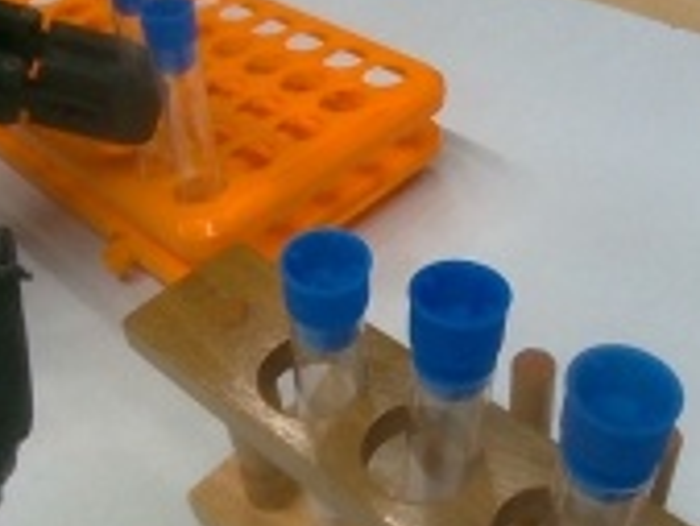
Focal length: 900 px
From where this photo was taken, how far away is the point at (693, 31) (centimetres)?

47.0 centimetres.

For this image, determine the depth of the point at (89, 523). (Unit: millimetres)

267 millimetres.

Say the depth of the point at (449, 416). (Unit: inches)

6.1 inches.

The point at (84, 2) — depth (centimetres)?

41.8 centimetres.

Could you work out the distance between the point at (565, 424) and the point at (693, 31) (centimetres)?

40.2 centimetres.

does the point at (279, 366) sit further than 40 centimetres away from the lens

No.

